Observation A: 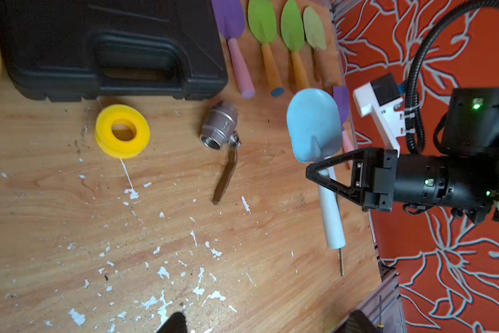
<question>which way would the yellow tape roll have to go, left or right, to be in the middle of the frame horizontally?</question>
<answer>Right.</answer>
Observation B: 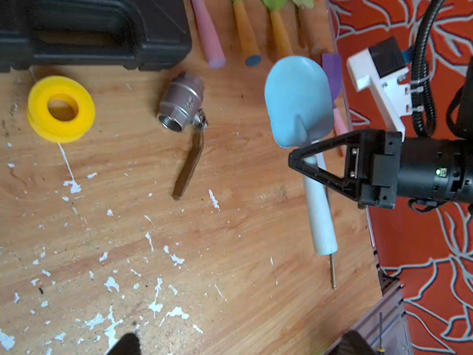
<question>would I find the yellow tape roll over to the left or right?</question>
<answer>Left.</answer>
